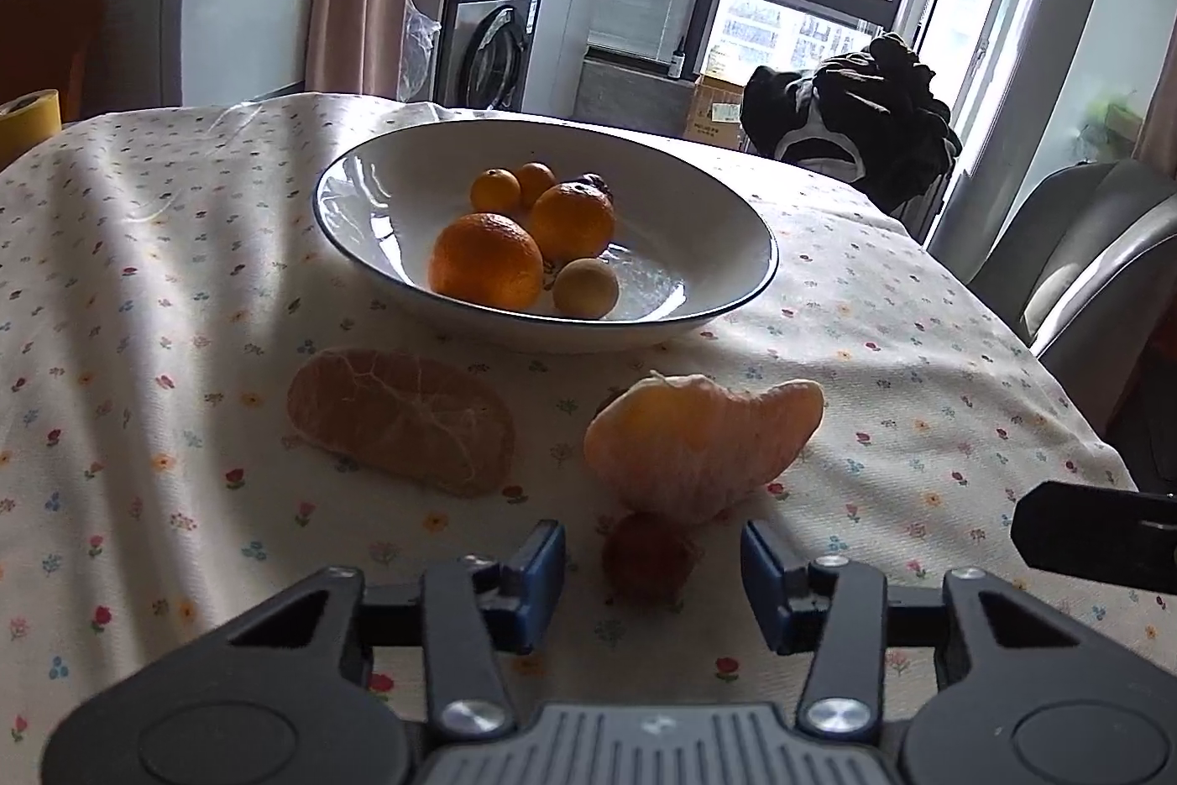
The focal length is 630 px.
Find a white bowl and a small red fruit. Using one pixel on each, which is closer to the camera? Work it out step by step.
White bowl: at (362, 178), depth ≈ 25.8 cm
Small red fruit: at (649, 566), depth ≈ 15.8 cm
Depths: 15.8 < 25.8
Answer: small red fruit
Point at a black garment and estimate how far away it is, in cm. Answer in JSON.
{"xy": [857, 111], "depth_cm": 106.6}
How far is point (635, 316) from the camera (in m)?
0.261
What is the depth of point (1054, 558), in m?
0.105
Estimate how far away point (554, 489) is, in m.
0.188
